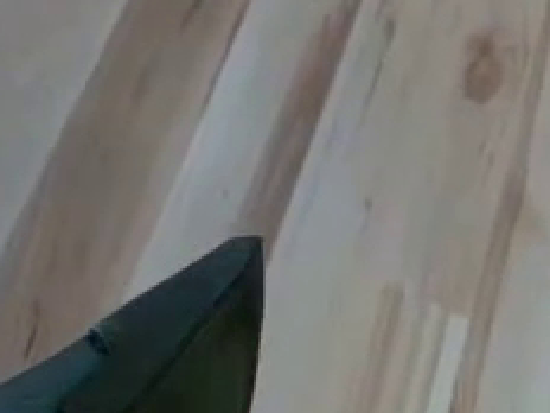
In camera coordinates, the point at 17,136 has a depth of 28.2 cm.
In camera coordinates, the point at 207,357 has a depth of 7.9 cm.
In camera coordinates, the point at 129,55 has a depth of 29.8 cm.
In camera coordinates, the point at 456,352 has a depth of 30.8 cm.
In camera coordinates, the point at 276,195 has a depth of 30.2 cm.
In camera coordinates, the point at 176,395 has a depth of 7.1 cm.
